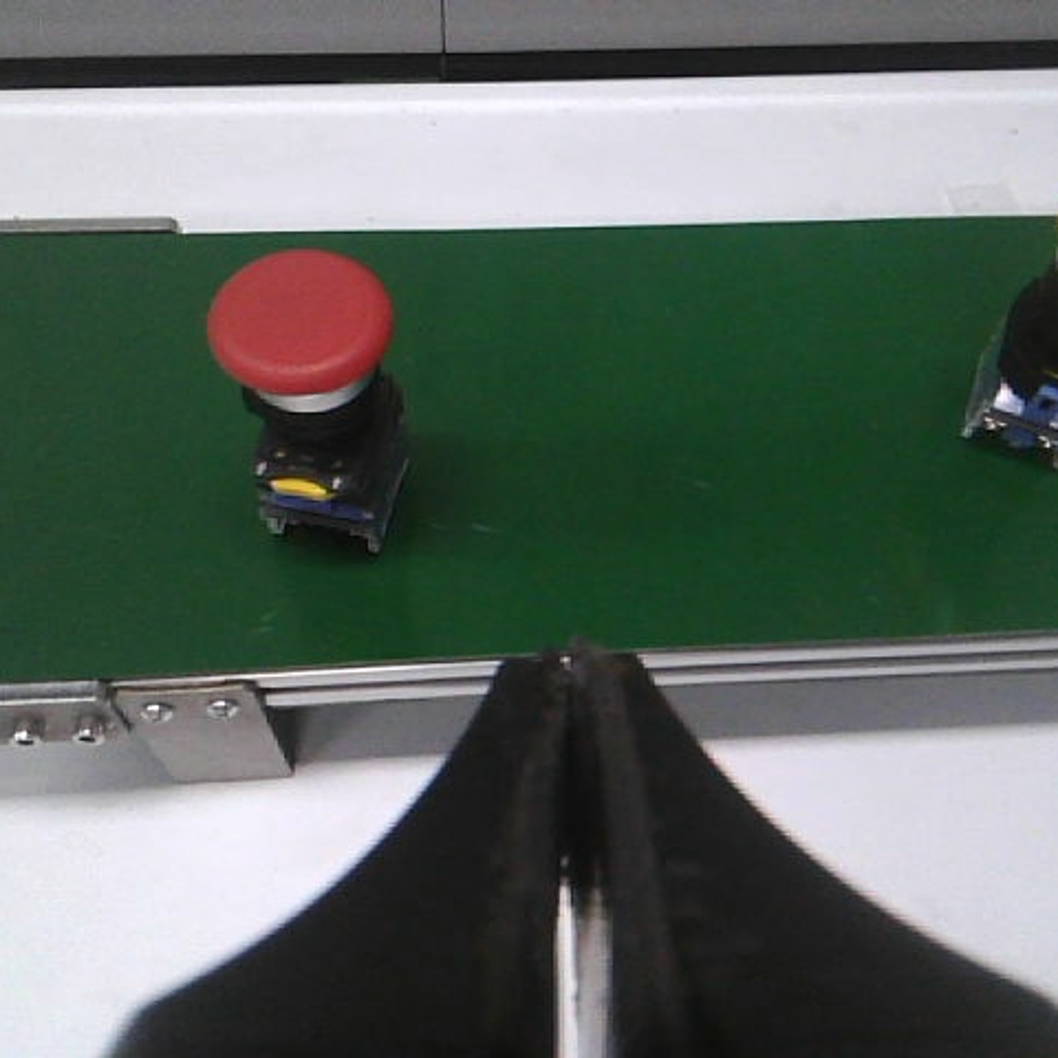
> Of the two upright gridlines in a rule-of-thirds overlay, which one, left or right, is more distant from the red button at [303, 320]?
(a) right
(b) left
(a) right
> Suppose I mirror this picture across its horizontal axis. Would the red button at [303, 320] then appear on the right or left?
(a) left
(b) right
(a) left
